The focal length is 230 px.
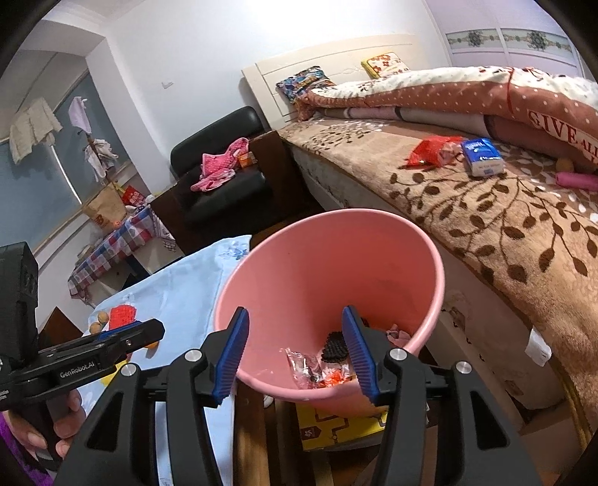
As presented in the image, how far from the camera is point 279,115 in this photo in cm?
157.4

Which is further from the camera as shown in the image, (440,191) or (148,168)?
(148,168)

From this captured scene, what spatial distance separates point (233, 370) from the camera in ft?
0.278

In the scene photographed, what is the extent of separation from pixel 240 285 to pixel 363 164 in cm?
35.5

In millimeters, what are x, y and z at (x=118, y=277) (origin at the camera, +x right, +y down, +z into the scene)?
(-1661, 215, 1652)

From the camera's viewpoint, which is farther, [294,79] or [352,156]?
[294,79]

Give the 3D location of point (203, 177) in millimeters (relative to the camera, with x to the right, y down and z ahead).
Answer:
(-674, -550, 1484)

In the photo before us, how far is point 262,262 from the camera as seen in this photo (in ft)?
0.944

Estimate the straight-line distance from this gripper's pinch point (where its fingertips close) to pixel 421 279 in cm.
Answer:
15.3

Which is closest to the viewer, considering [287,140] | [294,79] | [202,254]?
[202,254]

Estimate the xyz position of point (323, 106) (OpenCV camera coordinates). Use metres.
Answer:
(0.149, -0.833, 1.106)

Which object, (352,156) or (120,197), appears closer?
(352,156)

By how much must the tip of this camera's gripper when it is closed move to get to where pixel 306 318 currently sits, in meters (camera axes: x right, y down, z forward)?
(0.013, 0.064, 0.218)

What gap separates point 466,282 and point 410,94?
48.1cm

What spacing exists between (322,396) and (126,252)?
68.61 inches

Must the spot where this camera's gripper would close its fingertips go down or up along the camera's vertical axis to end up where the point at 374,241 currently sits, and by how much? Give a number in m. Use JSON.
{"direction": "up", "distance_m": 0.051}

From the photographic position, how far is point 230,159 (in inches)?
57.55

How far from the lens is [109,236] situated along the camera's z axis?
4.365ft

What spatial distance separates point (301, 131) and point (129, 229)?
4.183 feet

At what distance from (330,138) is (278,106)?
1.140 metres

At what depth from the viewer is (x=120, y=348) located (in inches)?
4.53

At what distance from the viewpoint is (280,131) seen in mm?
1476

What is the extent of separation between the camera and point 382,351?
0.261ft

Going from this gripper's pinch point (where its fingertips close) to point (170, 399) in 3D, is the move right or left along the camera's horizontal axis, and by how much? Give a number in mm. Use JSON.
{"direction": "left", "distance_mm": 39}

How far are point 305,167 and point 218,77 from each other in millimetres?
1301

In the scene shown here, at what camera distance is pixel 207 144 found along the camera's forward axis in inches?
60.53

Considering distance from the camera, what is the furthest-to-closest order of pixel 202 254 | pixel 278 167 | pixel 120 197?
pixel 120 197
pixel 278 167
pixel 202 254
